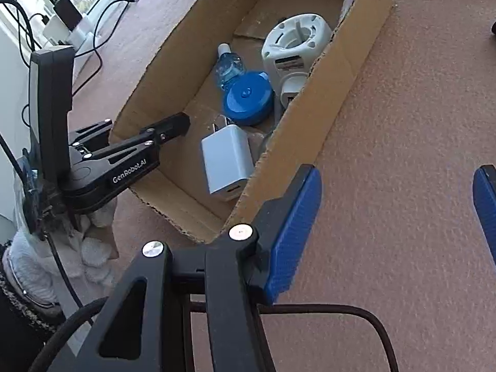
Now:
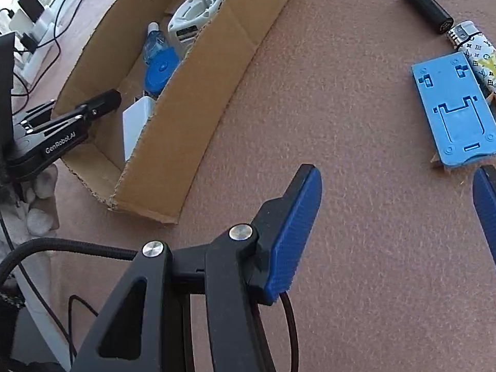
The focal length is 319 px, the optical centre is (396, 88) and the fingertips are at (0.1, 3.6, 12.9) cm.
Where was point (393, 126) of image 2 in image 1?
out of view
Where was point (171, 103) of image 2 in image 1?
[285, 138]
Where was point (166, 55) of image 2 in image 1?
[247, 80]
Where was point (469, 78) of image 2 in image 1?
out of view
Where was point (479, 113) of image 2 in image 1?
out of view
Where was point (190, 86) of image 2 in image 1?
[301, 120]
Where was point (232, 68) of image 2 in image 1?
[335, 100]
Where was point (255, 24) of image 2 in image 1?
[355, 56]
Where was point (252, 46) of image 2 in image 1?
[351, 77]
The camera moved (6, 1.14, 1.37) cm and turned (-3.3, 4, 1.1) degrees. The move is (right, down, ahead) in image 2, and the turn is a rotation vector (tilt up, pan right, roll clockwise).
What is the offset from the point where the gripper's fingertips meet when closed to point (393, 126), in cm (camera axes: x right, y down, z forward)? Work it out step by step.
Match in image 1: out of view, so can't triangulate
Depth ~ 20.2 cm
Right of the camera = (x - centre x) * depth / focal length = (393 - 396) * 20.2 / 319 = -0.2 cm
Down from the camera = (y - centre y) * depth / focal length = (126 - 88) * 20.2 / 319 = 2.4 cm
Offset = (right, down, depth) - fingertips = (-0.2, 2.4, 20.2) - (0.1, 3.6, 12.9) = (-0.3, -1.2, 7.3) cm
Between the fingers? no
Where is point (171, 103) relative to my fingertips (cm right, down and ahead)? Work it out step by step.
Match in image 1: (285, 138)
Lens distortion: too large to triangulate
Depth ~ 15.8 cm
Right of the camera ~ -13.6 cm
Down from the camera ~ 0.9 cm
Offset = (right, down, depth) - fingertips = (-13.6, 0.9, 15.8) - (0.1, 3.6, 12.9) = (-13.7, -2.7, 2.9) cm
Between the fingers? no
